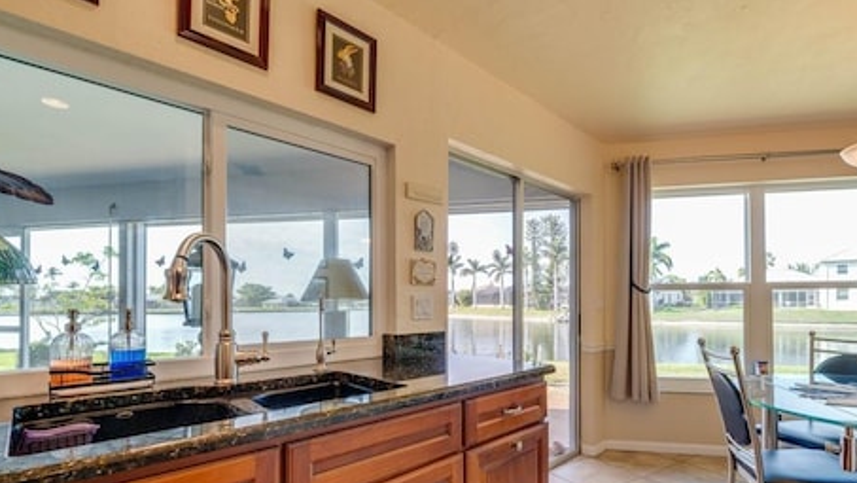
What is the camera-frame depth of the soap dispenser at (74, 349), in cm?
128.7
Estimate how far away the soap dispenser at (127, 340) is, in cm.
136.5
